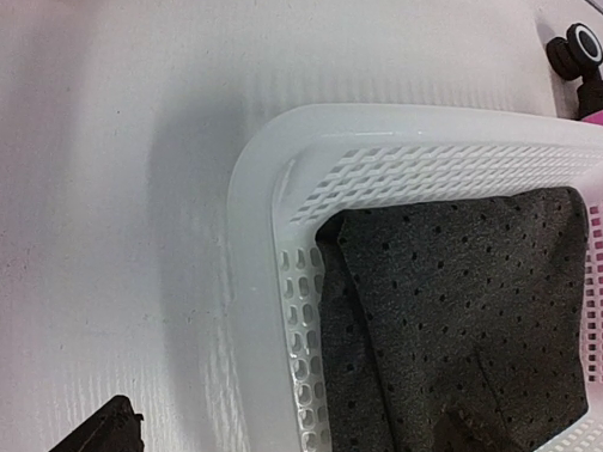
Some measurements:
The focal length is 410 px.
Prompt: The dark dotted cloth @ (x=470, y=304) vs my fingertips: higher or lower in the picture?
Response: higher

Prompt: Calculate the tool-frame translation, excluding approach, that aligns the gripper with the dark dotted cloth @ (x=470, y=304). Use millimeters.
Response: right: 113 / down: 67

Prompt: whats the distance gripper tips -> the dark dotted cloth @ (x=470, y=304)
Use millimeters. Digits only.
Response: 183

